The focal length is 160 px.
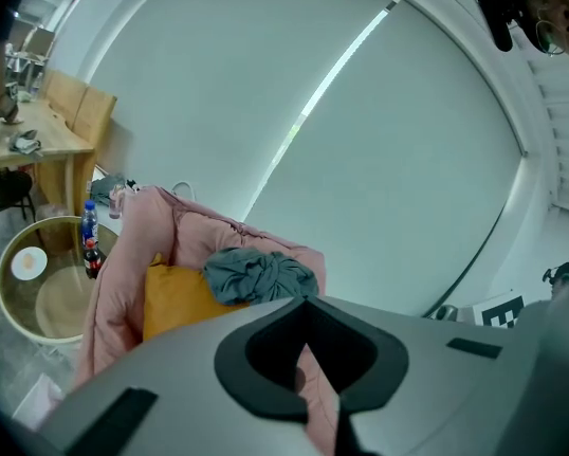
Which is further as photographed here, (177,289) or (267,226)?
(267,226)

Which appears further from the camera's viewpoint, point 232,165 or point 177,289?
point 232,165

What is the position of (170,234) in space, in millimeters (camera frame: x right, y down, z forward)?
(-298, 19, 380)

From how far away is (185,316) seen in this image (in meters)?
0.295

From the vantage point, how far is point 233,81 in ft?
1.938

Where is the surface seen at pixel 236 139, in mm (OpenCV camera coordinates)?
(-234, -415, 685)

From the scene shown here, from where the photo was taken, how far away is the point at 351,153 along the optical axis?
0.652 meters

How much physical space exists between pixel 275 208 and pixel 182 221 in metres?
0.420

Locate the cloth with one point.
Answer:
(259, 274)

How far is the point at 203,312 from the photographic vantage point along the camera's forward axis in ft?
1.033

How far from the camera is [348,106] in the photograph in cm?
58.2

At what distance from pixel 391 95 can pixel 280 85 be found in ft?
1.798

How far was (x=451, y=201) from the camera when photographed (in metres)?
0.683

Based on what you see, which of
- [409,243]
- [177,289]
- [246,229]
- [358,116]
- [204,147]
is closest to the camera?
[177,289]

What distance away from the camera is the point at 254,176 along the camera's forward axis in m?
0.734

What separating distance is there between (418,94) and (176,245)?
4.081ft

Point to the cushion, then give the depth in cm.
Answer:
(175, 297), 30.7 cm

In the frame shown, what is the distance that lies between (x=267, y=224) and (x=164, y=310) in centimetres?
55.2

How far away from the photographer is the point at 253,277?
0.367 metres
